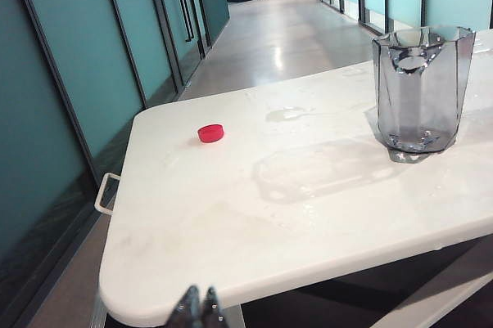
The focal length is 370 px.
How far do the fingertips need to slide left or right to match up with the mug at [418, 102]?
(a) left 0.159 m
(b) right 0.159 m
=> b
How far does the hand need to go straight ahead to be even with the mug at [418, 102]?
(a) 0.469 m
(b) 0.233 m
(c) 0.946 m
=> b
